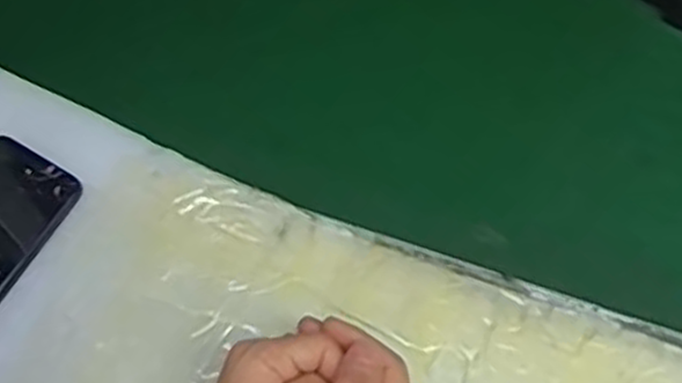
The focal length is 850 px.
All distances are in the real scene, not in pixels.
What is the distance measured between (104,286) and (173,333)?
57 millimetres

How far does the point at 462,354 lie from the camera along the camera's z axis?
52.2 cm

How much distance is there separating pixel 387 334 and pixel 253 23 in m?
0.361

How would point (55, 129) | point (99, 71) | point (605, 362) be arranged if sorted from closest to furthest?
point (605, 362)
point (55, 129)
point (99, 71)

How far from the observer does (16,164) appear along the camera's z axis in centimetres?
55.6

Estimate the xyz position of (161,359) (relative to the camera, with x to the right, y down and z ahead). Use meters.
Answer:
(-0.110, 0.103, 0.519)

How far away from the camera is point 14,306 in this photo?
1.758 feet

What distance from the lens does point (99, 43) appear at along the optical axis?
2.372 feet

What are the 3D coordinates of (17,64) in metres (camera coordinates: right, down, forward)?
(-0.268, -0.105, 0.682)

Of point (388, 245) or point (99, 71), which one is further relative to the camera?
point (99, 71)

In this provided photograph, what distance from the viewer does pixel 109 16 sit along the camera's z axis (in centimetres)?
72.5

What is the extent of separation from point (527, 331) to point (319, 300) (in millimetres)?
125

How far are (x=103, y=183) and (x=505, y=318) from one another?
0.273 meters

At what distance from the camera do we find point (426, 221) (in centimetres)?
78.0

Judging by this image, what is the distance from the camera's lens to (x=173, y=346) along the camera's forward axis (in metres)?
0.522

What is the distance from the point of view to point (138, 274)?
0.540 m

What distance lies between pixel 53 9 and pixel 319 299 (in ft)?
1.161

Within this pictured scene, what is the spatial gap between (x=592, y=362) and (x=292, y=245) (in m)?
0.189

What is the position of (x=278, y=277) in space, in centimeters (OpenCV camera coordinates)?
(-4.0, 5.4, 53.7)

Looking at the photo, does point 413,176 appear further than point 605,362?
Yes

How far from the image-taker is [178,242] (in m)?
0.549

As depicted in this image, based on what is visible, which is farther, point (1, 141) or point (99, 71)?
point (99, 71)

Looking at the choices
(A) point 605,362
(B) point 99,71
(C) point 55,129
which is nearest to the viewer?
(A) point 605,362
